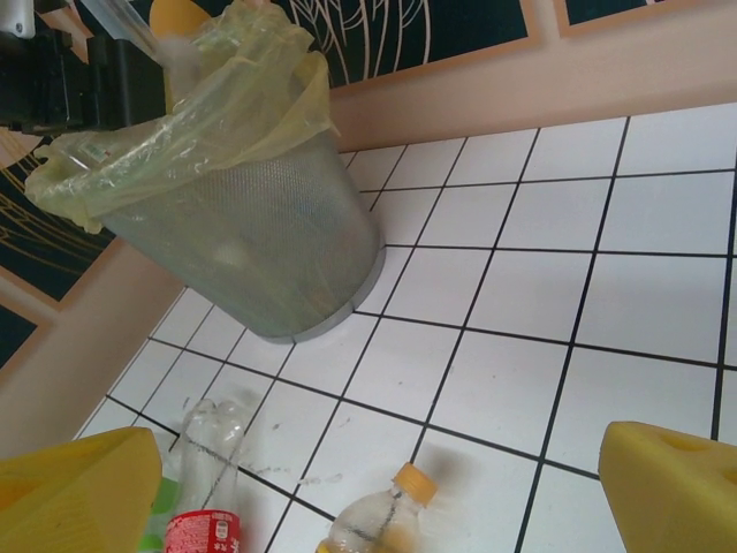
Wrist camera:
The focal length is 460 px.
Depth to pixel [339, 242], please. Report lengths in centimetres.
47.8 cm

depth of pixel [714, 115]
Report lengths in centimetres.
44.9 cm

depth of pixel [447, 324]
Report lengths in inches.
17.8 in

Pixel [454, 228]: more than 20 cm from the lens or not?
yes

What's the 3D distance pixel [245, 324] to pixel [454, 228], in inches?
10.6 in

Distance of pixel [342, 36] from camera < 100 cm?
yes

